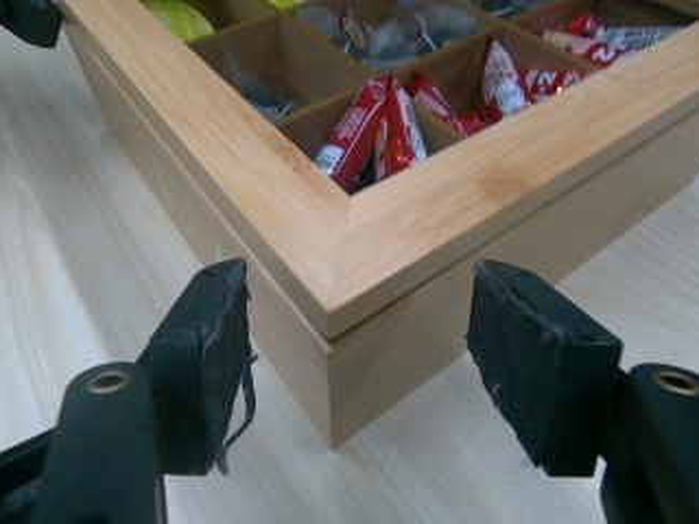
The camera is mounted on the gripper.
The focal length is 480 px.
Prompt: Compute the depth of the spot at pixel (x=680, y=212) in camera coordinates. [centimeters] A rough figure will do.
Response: About 24 cm from the camera.

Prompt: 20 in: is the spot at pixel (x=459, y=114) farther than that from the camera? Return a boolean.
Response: false

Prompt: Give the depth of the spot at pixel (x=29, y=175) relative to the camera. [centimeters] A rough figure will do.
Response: Depth: 25 cm.

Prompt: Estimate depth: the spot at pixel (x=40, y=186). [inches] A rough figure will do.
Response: That's 10 in.

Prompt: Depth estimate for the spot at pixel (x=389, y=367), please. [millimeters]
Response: Close to 145 mm.

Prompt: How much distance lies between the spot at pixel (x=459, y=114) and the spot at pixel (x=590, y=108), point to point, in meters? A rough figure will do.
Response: About 0.08 m, straight-line.

